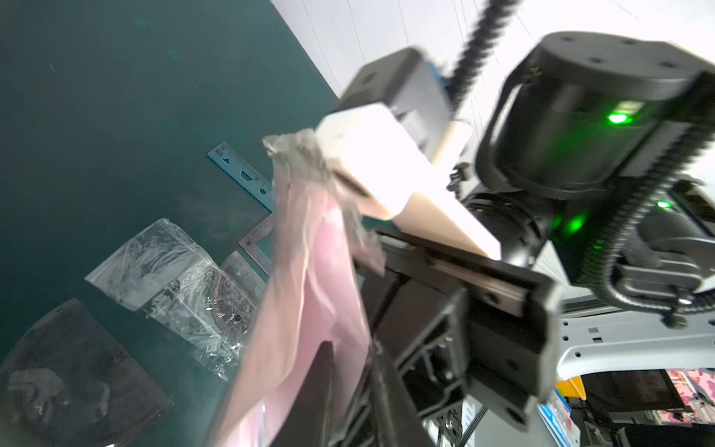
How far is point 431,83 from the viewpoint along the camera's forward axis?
7.9cm

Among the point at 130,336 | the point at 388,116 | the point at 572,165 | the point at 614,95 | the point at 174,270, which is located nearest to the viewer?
the point at 388,116

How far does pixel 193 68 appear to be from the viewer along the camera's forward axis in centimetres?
31.3

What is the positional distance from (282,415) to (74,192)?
0.750 ft

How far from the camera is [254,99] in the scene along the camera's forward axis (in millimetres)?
366

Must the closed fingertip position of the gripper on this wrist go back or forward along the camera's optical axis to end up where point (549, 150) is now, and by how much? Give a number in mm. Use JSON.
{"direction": "forward", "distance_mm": 18}

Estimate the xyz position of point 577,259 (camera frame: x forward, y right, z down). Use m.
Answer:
(0.138, 0.123, 0.022)

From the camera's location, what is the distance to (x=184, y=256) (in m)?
0.223

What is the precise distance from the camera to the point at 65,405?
0.492 feet

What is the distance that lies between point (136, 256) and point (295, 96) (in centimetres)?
33.6

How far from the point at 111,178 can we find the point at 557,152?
0.311 metres

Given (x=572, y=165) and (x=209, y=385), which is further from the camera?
(x=209, y=385)

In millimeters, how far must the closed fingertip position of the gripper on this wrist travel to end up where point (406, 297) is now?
31

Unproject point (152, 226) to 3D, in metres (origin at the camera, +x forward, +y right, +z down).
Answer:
(0.216, -0.175, 0.008)

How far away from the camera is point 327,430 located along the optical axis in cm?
6.4

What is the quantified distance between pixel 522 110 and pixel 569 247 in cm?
8.0

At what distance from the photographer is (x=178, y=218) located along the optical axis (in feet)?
0.765

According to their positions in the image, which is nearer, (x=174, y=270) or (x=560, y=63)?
(x=560, y=63)

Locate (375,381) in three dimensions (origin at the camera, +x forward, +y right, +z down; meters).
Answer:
(0.075, 0.006, 0.046)

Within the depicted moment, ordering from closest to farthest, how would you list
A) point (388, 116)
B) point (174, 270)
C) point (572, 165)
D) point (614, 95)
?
point (388, 116) → point (614, 95) → point (572, 165) → point (174, 270)

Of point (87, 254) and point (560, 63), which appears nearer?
point (560, 63)

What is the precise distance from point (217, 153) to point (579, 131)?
0.313 metres

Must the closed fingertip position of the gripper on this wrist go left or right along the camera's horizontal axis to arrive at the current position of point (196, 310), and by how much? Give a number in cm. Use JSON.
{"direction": "left", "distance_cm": 13.5}

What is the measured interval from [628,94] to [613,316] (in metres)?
0.335

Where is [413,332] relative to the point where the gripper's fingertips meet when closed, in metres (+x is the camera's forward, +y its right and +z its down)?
(0.002, 0.023, -0.009)

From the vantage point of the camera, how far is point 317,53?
1.804ft

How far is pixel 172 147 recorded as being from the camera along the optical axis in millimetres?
255
